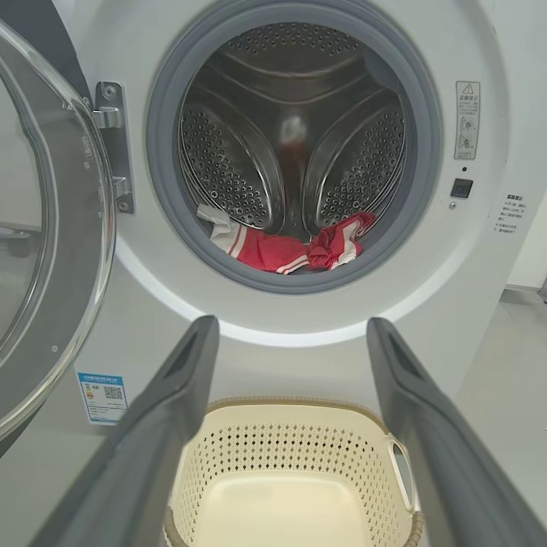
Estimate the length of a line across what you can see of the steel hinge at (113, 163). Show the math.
Physical size ≈ 13.6 cm
Opposite edges: (105, 82), (118, 212)
Apparent size = √((118 - 105)² + (212 - 82)²) = 131 px
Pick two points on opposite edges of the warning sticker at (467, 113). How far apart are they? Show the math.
Physical size ≈ 7.7 cm
Opposite edges: (466, 159), (468, 82)
Apparent size = √((468 - 466)² + (159 - 82)²) = 77 px
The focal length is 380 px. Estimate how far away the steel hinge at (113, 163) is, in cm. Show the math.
Distance from the camera = focal length × physical size / apparent size = 380 × 13.6 / 131 = 39.5 cm
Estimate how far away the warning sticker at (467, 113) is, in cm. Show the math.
Distance from the camera = focal length × physical size / apparent size = 380 × 7.7 / 77 = 38.0 cm
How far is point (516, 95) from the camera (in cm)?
37.2
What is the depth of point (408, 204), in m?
0.44
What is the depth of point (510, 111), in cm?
38.0
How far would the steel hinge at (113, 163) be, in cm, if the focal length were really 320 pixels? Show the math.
Distance from the camera = focal length × physical size / apparent size = 320 × 13.6 / 131 = 33.2 cm
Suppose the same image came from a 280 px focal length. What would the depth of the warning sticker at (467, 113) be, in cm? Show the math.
Distance from the camera = focal length × physical size / apparent size = 280 × 7.7 / 77 = 28.0 cm
